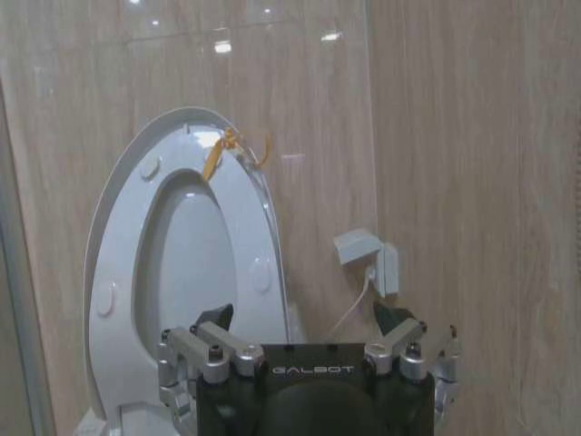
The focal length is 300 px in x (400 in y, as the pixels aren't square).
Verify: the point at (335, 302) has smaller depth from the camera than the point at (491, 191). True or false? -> False
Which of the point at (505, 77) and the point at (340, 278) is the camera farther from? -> I think the point at (340, 278).
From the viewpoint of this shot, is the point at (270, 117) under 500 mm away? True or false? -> False
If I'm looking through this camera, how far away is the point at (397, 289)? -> It's about 751 mm away.
